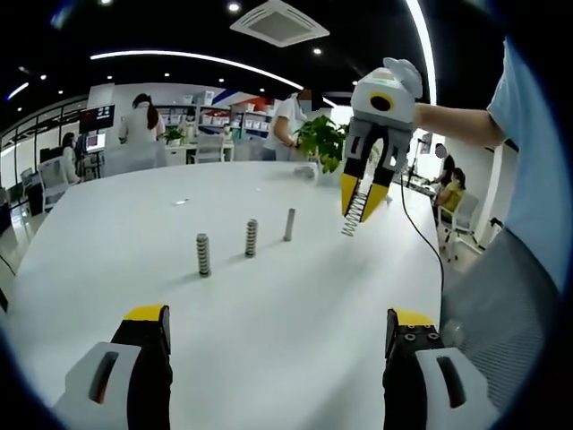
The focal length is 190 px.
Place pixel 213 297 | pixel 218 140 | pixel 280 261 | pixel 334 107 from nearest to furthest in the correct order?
1. pixel 213 297
2. pixel 280 261
3. pixel 218 140
4. pixel 334 107

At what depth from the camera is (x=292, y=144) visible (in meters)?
1.479

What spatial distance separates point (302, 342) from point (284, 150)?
156.8cm

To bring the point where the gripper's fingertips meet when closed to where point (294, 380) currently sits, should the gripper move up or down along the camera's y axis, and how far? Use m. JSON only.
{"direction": "down", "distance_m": 0.076}

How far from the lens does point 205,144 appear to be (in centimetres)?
267.8

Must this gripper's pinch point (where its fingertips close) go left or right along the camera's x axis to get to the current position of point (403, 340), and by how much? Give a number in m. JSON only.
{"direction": "right", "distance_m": 0.052}

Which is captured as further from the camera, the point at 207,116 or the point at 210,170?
the point at 207,116

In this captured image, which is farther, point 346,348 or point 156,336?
point 346,348

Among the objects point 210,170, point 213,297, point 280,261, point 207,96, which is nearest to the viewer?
point 213,297

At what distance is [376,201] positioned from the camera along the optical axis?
18.7 centimetres

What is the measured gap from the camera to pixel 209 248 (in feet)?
0.932

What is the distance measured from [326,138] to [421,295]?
2.355ft

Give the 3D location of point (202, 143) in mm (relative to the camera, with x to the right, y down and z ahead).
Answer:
(-1260, -1259, 2641)

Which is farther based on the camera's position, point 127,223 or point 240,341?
point 127,223

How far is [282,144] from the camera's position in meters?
1.522

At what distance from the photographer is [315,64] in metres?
3.300

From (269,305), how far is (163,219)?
29.2 cm

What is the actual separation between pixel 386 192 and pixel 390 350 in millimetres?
165

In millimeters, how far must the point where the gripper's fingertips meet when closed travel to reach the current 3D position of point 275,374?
72

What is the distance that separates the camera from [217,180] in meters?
0.681

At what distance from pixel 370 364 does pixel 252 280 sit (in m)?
0.173

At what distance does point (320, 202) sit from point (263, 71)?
479.8 centimetres

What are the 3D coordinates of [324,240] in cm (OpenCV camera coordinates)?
(8.3, 3.5, 36.2)

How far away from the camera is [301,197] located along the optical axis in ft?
1.999

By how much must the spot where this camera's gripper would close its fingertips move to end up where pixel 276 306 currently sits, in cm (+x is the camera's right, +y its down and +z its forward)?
(-1.0, 3.7, 8.5)

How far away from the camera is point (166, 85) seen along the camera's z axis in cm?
356.3

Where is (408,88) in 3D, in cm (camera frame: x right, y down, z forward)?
(13.4, -14.3, 12.7)
